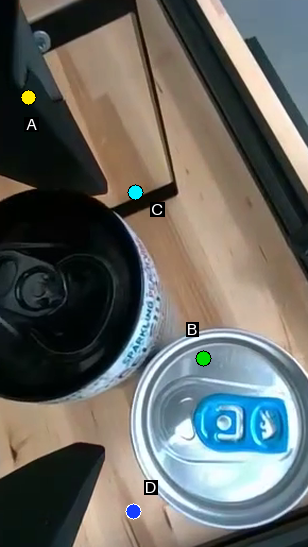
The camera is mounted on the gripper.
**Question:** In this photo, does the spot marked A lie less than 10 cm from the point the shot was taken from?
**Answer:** yes

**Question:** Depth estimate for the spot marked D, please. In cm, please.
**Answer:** roughly 20.5 cm

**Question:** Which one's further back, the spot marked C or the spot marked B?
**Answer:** the spot marked C

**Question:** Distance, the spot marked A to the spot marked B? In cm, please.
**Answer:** roughly 7.3 cm

